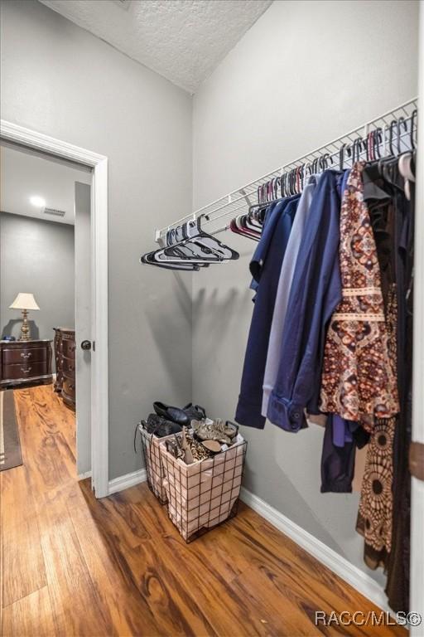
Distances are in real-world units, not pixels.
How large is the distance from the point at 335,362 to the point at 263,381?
227 mm

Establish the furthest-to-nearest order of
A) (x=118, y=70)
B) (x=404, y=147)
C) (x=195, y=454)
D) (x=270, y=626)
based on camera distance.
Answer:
(x=118, y=70), (x=195, y=454), (x=270, y=626), (x=404, y=147)

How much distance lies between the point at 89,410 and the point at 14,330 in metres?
3.59

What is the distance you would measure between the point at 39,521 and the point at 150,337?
3.84 ft

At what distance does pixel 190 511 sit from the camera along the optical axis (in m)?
1.38

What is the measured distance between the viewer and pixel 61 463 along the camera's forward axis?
2.12 m

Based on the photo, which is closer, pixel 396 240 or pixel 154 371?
pixel 396 240

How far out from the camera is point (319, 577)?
1.22 m

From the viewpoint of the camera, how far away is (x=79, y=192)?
193 cm

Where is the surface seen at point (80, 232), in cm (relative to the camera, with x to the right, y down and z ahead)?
(-91, -59, 195)

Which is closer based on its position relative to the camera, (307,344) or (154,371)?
(307,344)

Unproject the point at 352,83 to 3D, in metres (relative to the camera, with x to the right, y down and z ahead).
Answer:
(0.57, -0.96, 1.16)

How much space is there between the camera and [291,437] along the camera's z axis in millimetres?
1433

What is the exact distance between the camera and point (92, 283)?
175 cm

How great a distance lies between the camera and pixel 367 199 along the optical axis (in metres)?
0.70

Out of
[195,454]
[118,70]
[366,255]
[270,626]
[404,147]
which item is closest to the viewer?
[366,255]

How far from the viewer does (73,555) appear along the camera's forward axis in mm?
1313

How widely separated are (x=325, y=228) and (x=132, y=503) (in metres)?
1.81

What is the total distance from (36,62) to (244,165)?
1.21 metres

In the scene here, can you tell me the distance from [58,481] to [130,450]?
0.54 m

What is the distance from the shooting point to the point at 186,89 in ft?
6.76

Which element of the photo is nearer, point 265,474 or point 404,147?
point 404,147

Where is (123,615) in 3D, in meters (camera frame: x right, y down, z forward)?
(-0.33, 1.11, 1.06)
